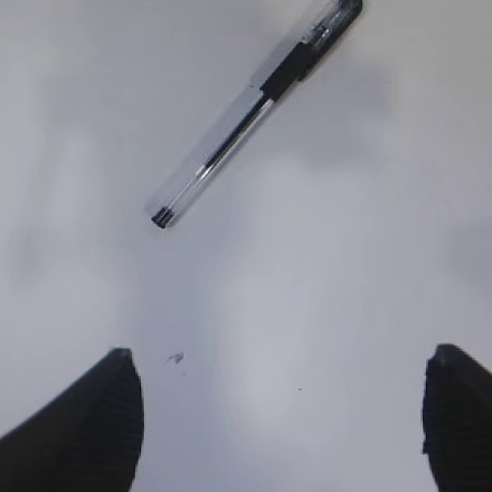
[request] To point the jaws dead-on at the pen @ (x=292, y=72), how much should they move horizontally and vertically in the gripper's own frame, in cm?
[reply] 0.9 centimeters to the right, 4.1 centimeters up
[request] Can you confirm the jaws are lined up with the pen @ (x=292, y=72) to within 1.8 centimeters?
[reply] Nope
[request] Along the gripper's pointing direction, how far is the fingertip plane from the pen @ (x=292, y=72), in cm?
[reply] 17.2 centimeters
